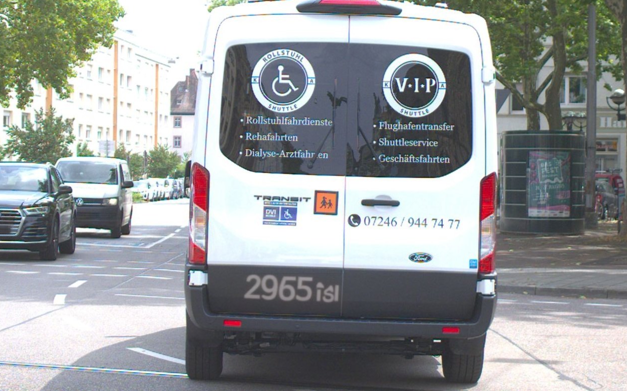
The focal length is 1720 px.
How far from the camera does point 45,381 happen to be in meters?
11.6

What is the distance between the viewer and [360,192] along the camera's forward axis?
404 inches

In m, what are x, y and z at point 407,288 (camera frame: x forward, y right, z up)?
(10.19, 0.56, -0.55)

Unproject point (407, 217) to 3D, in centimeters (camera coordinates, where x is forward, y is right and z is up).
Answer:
(1025, 56, -13)

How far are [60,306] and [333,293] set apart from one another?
827 centimetres

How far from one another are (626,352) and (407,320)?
4.85 m

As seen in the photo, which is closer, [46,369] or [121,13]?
[46,369]

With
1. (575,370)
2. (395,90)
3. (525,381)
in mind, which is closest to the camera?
(395,90)

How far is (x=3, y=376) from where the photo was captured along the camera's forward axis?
11999 millimetres

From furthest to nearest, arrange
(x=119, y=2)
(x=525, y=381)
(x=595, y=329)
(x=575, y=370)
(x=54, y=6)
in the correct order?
(x=119, y=2)
(x=54, y=6)
(x=595, y=329)
(x=575, y=370)
(x=525, y=381)

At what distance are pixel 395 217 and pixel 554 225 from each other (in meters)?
35.3

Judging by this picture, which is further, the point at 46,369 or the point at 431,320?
the point at 46,369

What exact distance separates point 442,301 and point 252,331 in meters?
1.15

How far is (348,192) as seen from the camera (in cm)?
1026

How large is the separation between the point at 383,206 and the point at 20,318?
23.7 ft

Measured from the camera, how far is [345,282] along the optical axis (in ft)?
33.4

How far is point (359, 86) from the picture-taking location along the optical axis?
10283 mm

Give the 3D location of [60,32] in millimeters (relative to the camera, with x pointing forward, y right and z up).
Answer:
(66729, -9863, 6347)

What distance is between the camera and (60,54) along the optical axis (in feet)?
225

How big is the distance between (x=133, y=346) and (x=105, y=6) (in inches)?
2149

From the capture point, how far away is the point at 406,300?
10.3m

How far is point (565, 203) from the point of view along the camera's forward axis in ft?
148

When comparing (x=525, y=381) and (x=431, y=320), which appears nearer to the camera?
(x=431, y=320)
